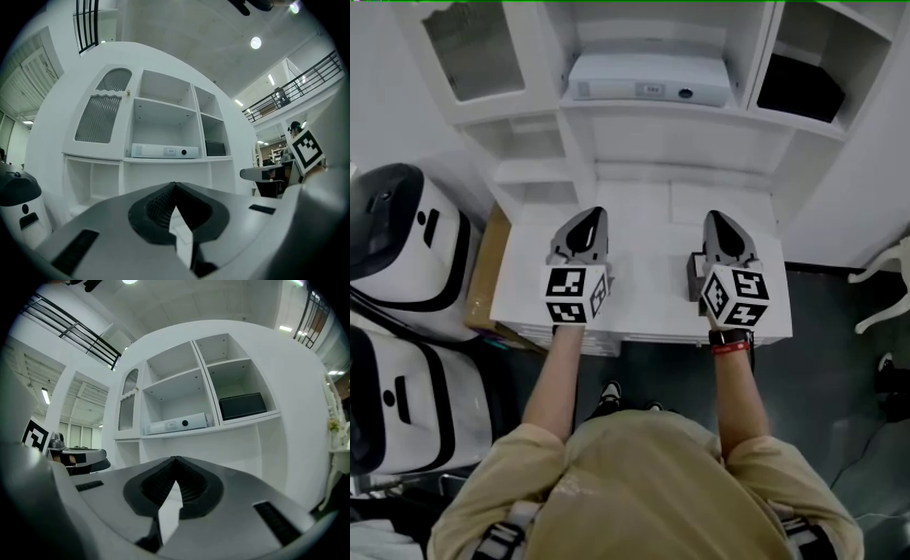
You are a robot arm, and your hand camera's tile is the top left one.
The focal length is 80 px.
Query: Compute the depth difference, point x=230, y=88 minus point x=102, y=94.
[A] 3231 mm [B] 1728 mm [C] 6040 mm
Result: A
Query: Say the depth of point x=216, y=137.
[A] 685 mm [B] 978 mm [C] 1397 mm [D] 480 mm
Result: A
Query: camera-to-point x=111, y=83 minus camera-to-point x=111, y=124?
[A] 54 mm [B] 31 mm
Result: A
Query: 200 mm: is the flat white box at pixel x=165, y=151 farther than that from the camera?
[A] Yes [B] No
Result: A
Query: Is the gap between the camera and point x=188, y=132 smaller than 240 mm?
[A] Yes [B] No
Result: B
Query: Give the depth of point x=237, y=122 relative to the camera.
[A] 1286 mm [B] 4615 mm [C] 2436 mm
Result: A
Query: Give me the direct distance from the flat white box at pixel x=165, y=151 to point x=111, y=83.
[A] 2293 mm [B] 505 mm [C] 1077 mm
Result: B
